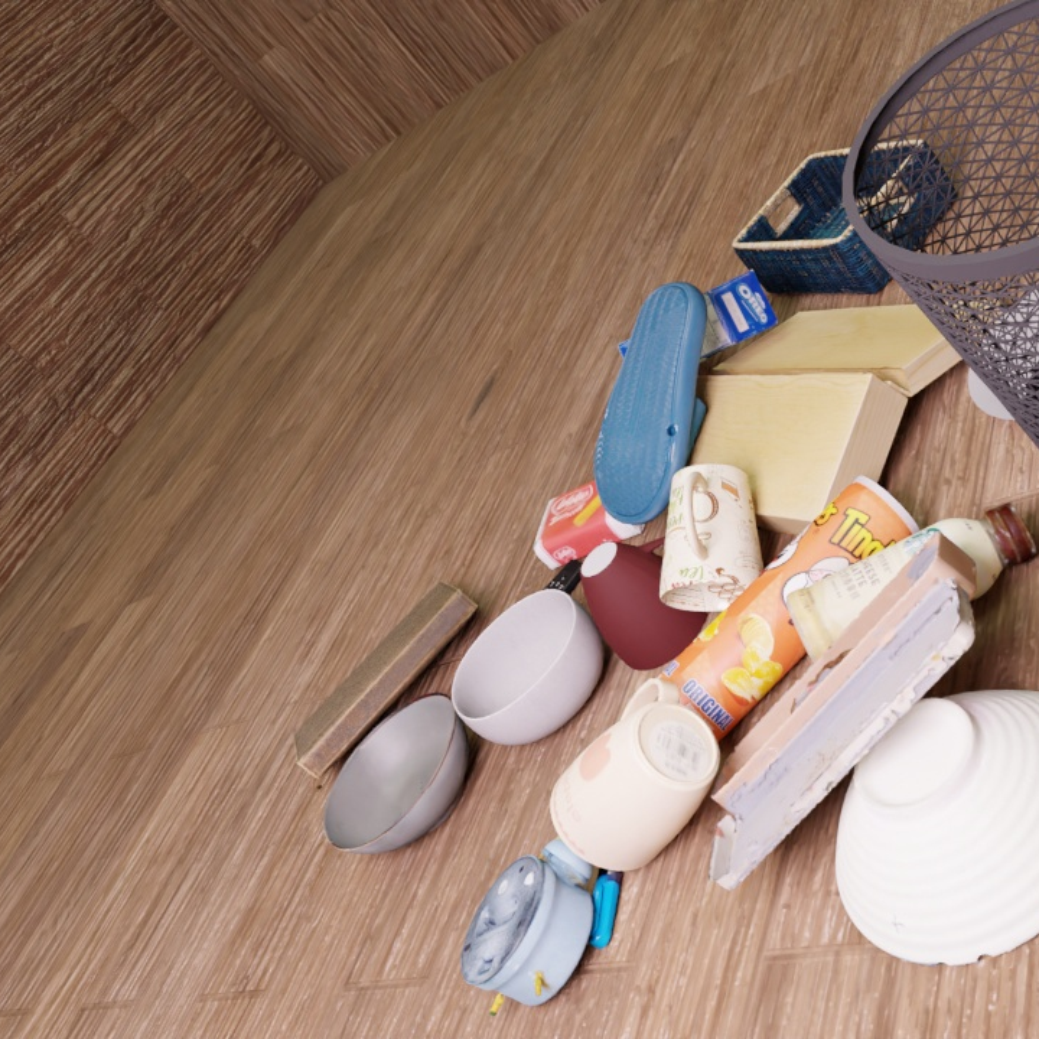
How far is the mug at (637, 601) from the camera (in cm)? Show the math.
Edge pixels: (592, 550), (675, 658)
Actual size ≈ 10.8 cm
Apparent size = √((675 − 592)² + (658 − 550)²) = 136 px
Focal length ≈ 1320 px
Distance from the camera = focal length × actual size ÷ apparent size = 1320 × 10.8 ÷ 136 = 104.8 cm
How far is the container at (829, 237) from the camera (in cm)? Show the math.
Edge pixels: (733, 250), (952, 183)
Actual size ≈ 22.6 cm
Apparent size = √((952 − 733)² + (250 − 183)²) = 229 px
Distance from the camera = focal length × actual size ÷ apparent size = 1320 × 22.6 ÷ 229 = 130.3 cm
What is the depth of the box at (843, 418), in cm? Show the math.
Edge pixels: (691, 463), (922, 311)
Actual size ≈ 23.2 cm
Apparent size = √((922 − 691)² + (463 − 311)²) = 277 px
Distance from the camera = focal length × actual size ÷ apparent size = 1320 × 23.2 ÷ 277 = 110.6 cm
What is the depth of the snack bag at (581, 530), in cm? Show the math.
Edge pixels: (544, 564), (643, 524)
Actual size ≈ 10.1 cm
Apparent size = √((643 − 544)² + (564 − 524)²) = 107 px
Distance from the camera = focal length × actual size ÷ apparent size = 1320 × 10.1 ÷ 107 = 124.6 cm
